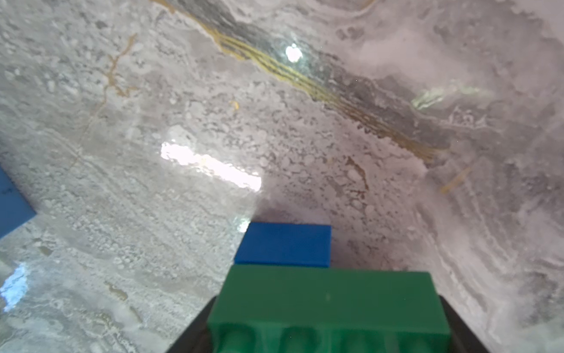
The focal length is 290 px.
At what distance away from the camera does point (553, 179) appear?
87 millimetres

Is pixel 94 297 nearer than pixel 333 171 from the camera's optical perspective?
No

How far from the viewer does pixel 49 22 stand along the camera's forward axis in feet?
0.319

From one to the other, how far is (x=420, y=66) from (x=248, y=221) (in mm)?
81

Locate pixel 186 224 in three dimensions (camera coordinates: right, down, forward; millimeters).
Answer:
(-37, 17, 124)

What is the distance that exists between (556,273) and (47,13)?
196mm

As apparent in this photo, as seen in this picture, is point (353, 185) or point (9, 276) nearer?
point (353, 185)

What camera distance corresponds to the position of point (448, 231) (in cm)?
10.3

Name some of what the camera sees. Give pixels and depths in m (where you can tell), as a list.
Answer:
- dark blue brick (283, 249): 0.104 m
- green brick (326, 296)

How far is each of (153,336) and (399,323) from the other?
5.19 inches

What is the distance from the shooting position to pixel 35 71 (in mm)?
106

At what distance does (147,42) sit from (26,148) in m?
0.065

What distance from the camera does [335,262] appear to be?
0.392 feet

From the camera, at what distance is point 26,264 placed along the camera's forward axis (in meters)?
0.151

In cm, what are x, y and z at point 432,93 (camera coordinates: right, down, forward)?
(4.7, -2.4, 8.3)

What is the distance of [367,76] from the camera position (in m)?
0.085

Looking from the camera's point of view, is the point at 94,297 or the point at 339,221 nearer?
the point at 339,221

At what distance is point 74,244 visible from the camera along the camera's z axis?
0.140 m
